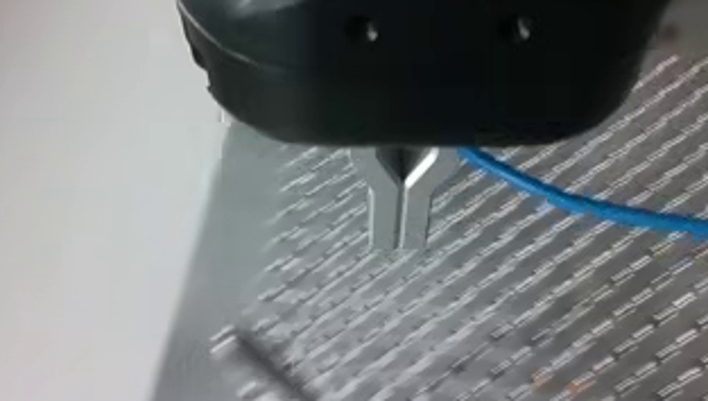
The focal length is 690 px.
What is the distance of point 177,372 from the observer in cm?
39.8

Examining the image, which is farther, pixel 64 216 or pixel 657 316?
pixel 64 216

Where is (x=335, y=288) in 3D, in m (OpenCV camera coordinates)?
(-0.011, 0.052, 0.402)

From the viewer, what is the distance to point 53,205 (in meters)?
0.481

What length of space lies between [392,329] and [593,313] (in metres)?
0.107

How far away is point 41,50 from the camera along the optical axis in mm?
570

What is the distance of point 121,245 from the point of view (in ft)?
1.479

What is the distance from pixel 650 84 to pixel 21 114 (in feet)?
1.492

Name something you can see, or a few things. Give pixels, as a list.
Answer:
- blue cable (629, 218)

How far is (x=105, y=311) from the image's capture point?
429mm

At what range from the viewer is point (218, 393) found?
387 millimetres

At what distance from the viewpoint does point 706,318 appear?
353 millimetres

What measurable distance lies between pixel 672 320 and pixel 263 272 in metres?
0.228

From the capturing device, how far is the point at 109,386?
0.404 meters

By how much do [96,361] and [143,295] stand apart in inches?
1.84

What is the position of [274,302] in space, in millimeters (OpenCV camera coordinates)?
(-47, 60, 406)

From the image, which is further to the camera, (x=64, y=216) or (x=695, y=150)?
(x=64, y=216)

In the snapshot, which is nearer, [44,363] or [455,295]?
[455,295]
